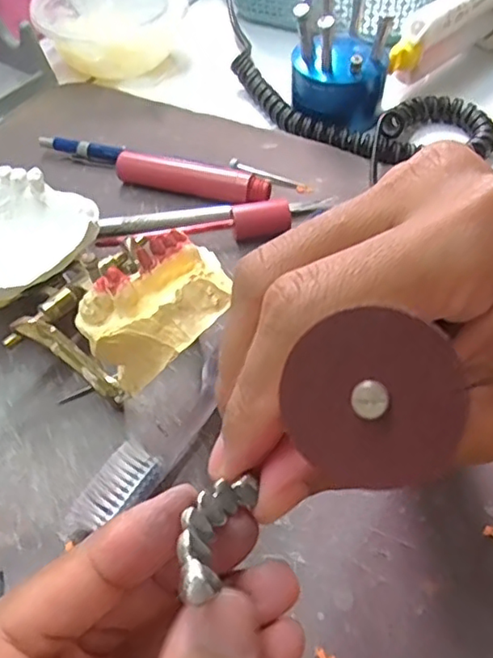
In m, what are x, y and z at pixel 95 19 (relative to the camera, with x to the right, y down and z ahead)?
(-0.103, -0.210, 0.406)

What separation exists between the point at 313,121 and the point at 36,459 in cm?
25.1

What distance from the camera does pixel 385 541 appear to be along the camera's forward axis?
21.1 cm

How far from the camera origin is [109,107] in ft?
1.311

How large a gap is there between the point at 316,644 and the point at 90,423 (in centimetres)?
12.1

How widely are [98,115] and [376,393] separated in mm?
364

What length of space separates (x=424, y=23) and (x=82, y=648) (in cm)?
36.8

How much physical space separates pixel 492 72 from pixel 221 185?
0.259 m

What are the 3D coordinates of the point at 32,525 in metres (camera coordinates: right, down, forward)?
(-0.079, 0.073, 0.220)

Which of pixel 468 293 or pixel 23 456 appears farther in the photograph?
pixel 23 456

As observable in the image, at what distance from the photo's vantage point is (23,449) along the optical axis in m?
0.239

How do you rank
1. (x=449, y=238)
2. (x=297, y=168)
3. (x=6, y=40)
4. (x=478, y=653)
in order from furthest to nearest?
1. (x=6, y=40)
2. (x=297, y=168)
3. (x=478, y=653)
4. (x=449, y=238)

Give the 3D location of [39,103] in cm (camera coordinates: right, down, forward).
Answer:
(-13.8, -15.0, 39.9)

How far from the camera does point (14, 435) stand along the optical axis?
0.243 meters

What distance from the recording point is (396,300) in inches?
4.53

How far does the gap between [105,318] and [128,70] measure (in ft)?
0.946

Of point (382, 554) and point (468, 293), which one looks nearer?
point (468, 293)

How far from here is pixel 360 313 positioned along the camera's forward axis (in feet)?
0.270

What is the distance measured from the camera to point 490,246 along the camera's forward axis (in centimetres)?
11.5

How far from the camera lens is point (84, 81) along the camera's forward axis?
1.381ft

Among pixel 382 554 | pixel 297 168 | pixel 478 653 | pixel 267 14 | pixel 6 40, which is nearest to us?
pixel 478 653

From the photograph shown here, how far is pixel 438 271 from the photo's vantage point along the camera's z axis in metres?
0.115

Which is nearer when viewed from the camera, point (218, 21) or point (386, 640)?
point (386, 640)
